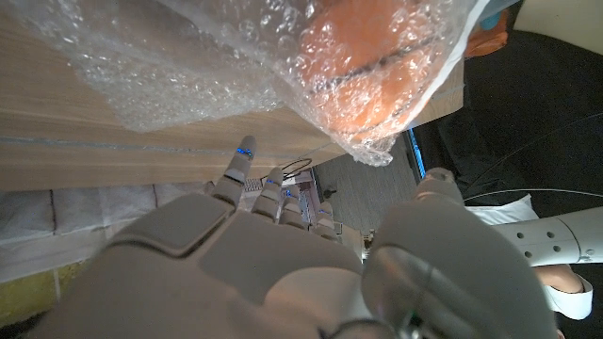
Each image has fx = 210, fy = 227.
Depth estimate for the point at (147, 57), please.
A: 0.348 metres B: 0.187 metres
B
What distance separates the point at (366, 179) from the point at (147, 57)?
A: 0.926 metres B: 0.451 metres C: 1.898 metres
C
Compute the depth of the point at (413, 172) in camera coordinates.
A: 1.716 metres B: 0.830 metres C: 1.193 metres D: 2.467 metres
A
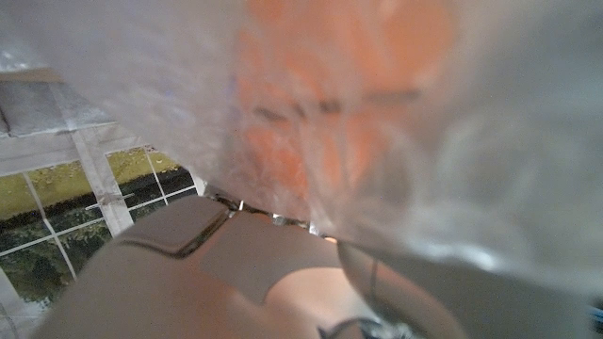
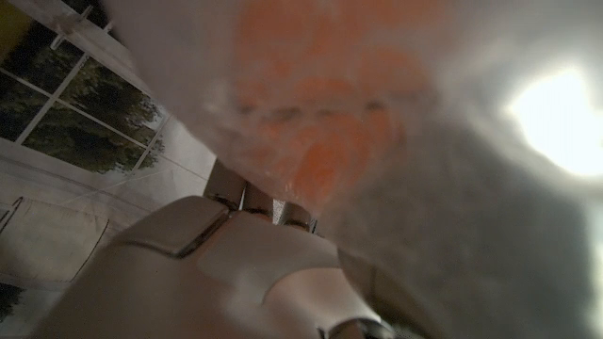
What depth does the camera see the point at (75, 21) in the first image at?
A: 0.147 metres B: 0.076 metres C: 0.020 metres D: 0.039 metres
A
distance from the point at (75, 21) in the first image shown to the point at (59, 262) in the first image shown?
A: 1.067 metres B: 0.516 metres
B
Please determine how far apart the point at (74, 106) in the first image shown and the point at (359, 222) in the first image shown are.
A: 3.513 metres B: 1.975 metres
B
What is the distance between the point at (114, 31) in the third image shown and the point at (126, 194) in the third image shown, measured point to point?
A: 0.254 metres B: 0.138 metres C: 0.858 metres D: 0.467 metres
A
